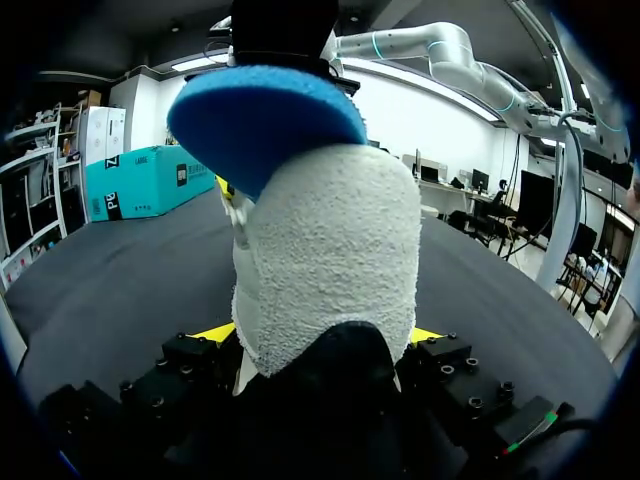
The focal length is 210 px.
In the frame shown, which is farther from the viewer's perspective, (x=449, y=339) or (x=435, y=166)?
(x=435, y=166)

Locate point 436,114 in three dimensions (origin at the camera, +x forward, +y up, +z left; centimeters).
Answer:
(284.9, 237.5, -214.8)

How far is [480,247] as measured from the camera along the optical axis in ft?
1.084

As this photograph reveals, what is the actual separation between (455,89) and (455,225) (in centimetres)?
243.6

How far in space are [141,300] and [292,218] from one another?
18.5 centimetres

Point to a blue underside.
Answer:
(265, 114)

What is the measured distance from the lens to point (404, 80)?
2.456 meters

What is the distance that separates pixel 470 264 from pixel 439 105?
4126 mm

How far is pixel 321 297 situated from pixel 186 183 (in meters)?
0.582

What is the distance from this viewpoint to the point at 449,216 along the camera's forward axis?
3408 millimetres

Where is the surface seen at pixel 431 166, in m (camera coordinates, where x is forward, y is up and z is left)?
(3.102, 1.364, -1.962)

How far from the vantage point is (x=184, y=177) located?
0.460 metres

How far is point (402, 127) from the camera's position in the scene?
2942 mm

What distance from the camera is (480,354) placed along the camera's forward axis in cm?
11.2

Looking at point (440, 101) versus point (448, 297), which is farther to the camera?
point (440, 101)

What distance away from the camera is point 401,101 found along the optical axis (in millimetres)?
2745

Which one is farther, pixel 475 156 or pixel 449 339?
pixel 475 156

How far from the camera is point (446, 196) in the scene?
3458mm
